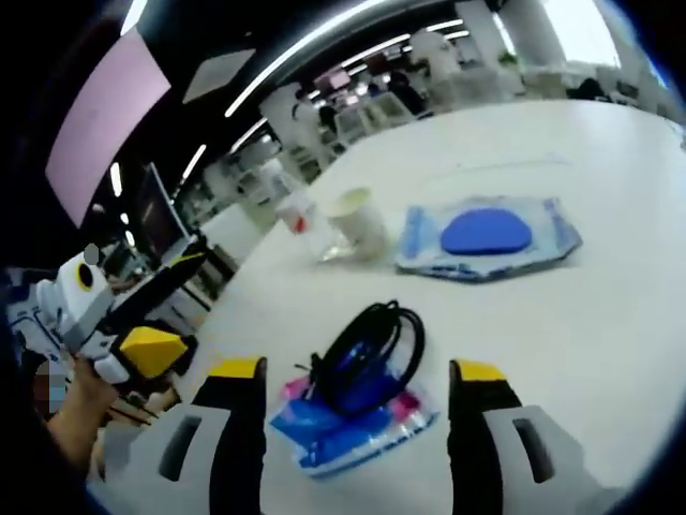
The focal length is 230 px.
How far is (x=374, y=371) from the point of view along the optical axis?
156mm

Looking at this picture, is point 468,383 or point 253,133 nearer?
point 468,383

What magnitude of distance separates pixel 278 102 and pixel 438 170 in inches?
212.29

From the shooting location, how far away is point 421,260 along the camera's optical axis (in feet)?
0.823

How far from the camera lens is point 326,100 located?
2.825 metres

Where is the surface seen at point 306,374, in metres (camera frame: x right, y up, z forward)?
(-0.052, -0.124, 0.223)

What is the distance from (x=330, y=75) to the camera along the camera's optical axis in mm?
2502

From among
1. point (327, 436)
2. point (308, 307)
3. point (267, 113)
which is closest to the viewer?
point (327, 436)

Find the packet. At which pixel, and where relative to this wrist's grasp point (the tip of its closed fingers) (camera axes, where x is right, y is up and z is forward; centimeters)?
[348, 423], offset (-1.5, -8.0, 2.8)

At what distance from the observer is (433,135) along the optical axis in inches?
23.13

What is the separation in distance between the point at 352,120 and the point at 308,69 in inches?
115.89

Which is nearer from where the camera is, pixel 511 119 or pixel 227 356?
pixel 227 356

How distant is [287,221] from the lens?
0.321m

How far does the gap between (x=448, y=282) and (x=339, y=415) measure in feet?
0.546

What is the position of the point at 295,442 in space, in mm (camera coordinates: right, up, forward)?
(-51, -158, 147)

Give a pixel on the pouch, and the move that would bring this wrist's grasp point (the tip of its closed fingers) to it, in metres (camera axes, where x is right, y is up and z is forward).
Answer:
(489, 237), offset (0.137, 0.081, 0.089)

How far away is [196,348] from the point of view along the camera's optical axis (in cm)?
38.3

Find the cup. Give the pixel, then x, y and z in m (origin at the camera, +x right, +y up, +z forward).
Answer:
[360, 221], at (0.009, 0.047, 0.269)

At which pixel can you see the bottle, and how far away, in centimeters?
(300,220), 31.4 centimeters

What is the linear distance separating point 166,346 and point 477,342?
0.220 metres

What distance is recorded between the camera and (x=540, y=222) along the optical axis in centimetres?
19.0
